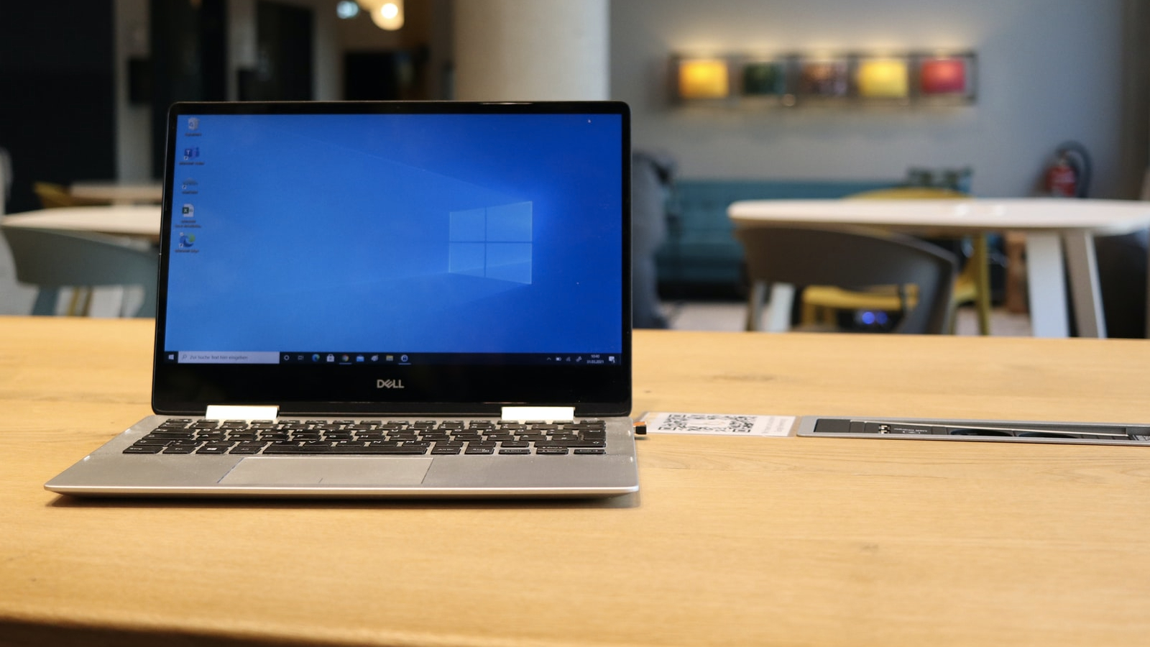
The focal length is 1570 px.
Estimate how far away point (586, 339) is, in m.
0.970
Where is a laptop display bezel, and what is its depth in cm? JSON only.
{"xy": [411, 378], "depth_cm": 96.4}
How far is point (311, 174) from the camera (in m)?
0.980
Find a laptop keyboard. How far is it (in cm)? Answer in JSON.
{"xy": [369, 438], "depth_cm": 90.2}
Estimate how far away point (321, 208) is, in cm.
97.6
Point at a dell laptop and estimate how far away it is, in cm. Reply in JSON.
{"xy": [385, 304], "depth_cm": 96.9}
